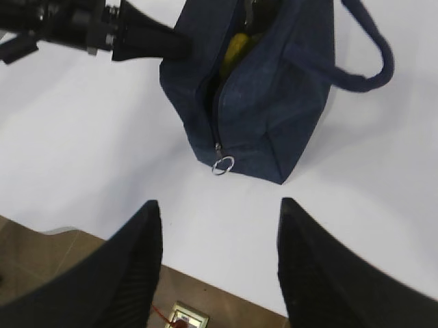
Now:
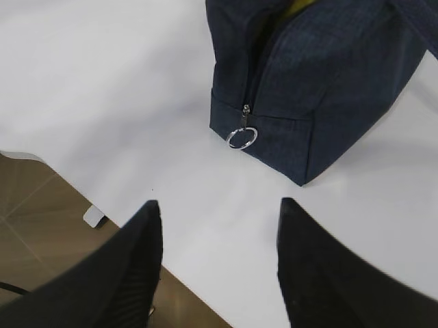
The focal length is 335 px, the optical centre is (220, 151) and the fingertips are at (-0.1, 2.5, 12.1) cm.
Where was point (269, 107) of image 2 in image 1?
[233, 141]
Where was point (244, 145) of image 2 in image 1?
[227, 170]
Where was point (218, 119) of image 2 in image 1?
[201, 156]
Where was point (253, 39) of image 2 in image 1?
[203, 101]
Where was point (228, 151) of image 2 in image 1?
[217, 177]
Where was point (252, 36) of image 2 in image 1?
[201, 100]
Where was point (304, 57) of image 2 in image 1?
[240, 107]
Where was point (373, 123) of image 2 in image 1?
[315, 123]
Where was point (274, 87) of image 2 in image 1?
[230, 129]
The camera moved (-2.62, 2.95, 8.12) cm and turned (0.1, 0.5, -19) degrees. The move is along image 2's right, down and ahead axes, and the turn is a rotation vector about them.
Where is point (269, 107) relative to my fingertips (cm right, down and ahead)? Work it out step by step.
Same point in image 1: (233, 141)
Lens distortion: small
Corrected for the turn = (233, 141) rotated by (-0.1, -0.5, 19) degrees = (233, 146)
Shift in y = 146 - 107 = 39 px
Pixels from centre = 146 - 151 = -5 px
Depth = (focal length · move down - pixels from centre · move ahead) / shift = (335 · 2.95 - (-5) · 8.12) / 39 = (988.25 - (-40.6)) / 39 = 1028.85 / 39 = 26.4 cm
Right of the camera = (x - centre x) · depth / focal length = (269 - 220) · 26.4 / 335 = 3.9 cm
Down from the camera = (y - centre y) · depth / focal length = (107 - 151) · 26.4 / 335 = -3.5 cm
Offset = (right, down, depth) - fingertips = (3.9, -3.5, 26.4) - (-0.1, 2.5, 12.1) = (4.0, -6.0, 14.3) cm
Between the fingers? no
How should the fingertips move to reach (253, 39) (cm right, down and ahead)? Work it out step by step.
Same point in image 1: (203, 101)
Lens distortion: small
Corrected for the turn = (203, 101) rotated by (-0.1, -0.5, 19) degrees = (217, 98)
Shift in y = 98 - 39 = 59 px
Pixels from centre = 98 - 151 = -53 px
Depth = (focal length · move down - pixels from centre · move ahead) / shift = (335 · 2.95 - (-53) · 8.12) / 59 = (988.25 - (-430.36)) / 59 = 1418.61 / 59 = 24.0 cm
Right of the camera = (x - centre x) · depth / focal length = (253 - 220) · 24.0 / 335 = 2.4 cm
Down from the camera = (y - centre y) · depth / focal length = (39 - 151) · 24.0 / 335 = -8.0 cm
Offset = (right, down, depth) - fingertips = (2.4, -8.0, 24.0) - (-0.1, 2.5, 12.1) = (2.5, -10.5, 11.9) cm
Between the fingers? no
